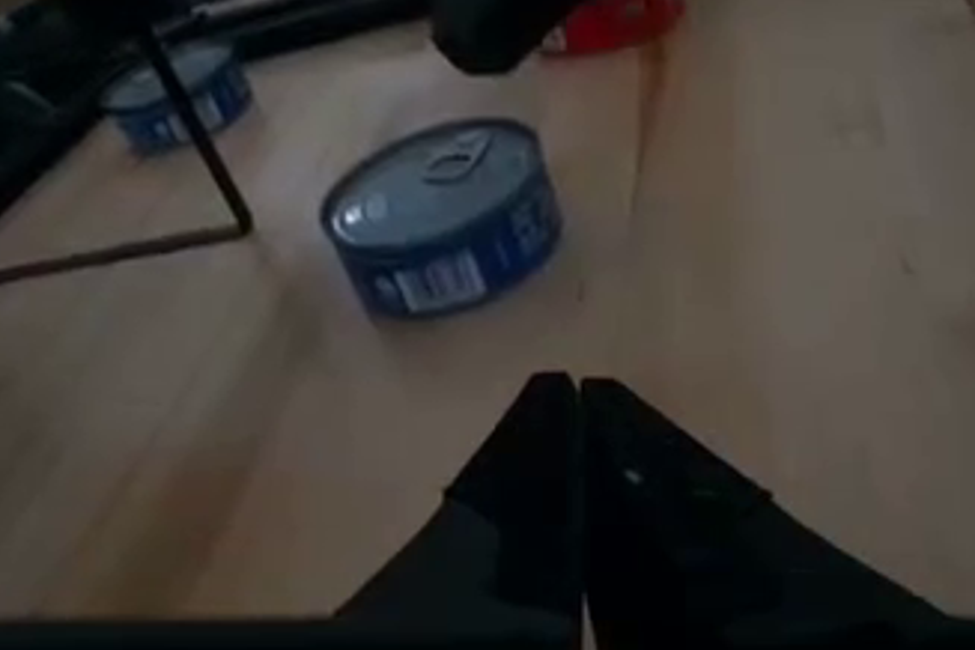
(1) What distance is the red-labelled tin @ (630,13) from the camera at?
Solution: 47.5 centimetres
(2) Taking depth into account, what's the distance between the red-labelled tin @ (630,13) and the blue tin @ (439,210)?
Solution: 19.5 centimetres
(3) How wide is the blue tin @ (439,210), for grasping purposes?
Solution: 7.7 centimetres
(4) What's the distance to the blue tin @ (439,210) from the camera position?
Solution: 33.3 centimetres
